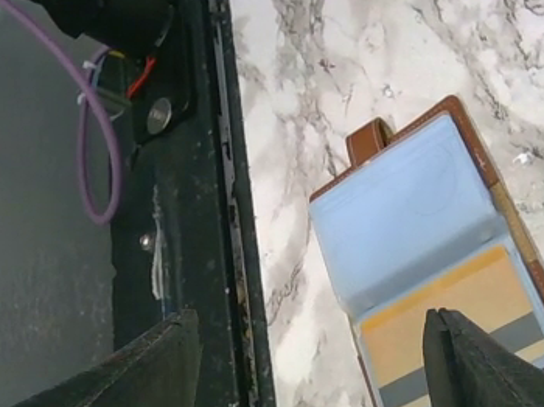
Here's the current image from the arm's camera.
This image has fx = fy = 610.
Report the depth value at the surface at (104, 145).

~56.0 cm

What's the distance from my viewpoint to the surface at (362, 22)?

~37.7 cm

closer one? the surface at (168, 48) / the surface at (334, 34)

The surface at (334, 34)

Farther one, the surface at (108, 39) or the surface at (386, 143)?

The surface at (108, 39)

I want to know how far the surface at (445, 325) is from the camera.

~12.6 cm

